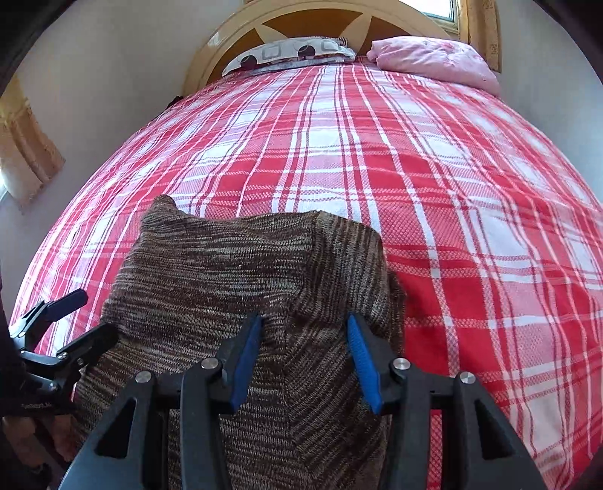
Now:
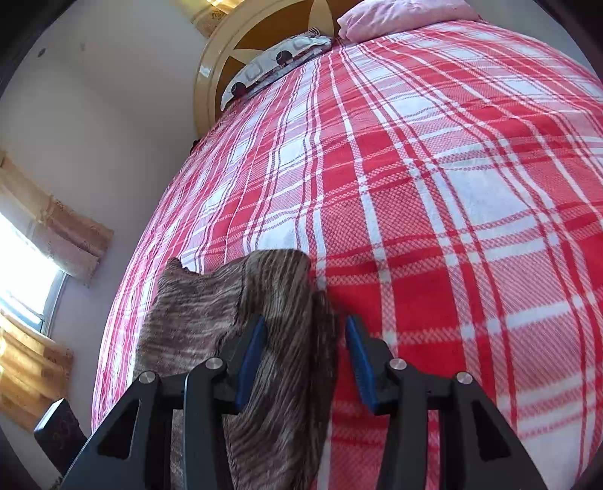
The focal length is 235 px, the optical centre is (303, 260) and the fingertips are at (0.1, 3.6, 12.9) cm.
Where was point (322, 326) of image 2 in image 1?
[396, 298]
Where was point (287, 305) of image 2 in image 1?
[365, 273]
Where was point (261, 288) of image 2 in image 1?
[332, 250]
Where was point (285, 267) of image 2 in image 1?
[359, 237]
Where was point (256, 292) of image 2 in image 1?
[327, 254]
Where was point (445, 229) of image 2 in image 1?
[476, 251]
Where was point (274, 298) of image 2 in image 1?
[346, 263]
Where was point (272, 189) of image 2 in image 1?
[301, 164]
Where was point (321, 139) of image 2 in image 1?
[361, 140]
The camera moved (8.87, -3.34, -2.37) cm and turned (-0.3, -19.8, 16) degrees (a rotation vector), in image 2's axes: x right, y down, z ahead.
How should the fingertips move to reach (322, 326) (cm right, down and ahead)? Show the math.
In image 1: (396, 298)
Lens distortion: small
With the camera's turn undone = (396, 298) rotated by (0.3, 19.8, -16) degrees = (518, 259)
Shift in x = 518 - 322 = 196 px
Pixels from centre = 518 - 303 = 215 px
Depth = (focal length * move right - pixels from centre * move ahead) / shift = (235 * 8.87 - 215 * (-2.37)) / 196 = (2084.45 - (-509.55)) / 196 = 2594 / 196 = 13.2 cm
Right of the camera = (x - centre x) * depth / focal length = (322 - 303) * 13.2 / 235 = 1.1 cm
Down from the camera = (y - centre y) * depth / focal length = (326 - 260) * 13.2 / 235 = 3.7 cm
From the fingertips = (right, down, depth) - fingertips = (1.1, 3.7, 13.2) - (0.1, 3.6, 12.9) = (1.0, 0.1, 0.3) cm
Between the fingers? yes
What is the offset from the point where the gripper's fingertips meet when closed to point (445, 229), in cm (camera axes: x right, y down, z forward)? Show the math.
In image 1: (476, 251)
Lens distortion: too large to triangulate
Depth by eye: about 11.6 cm
Right of the camera: about 8.1 cm
Down from the camera: about -1.8 cm
From the fingertips = (right, down, depth) - fingertips = (8.1, -1.8, 11.6) - (0.1, 3.6, 12.9) = (8.0, -5.4, -1.3) cm
Between the fingers? no
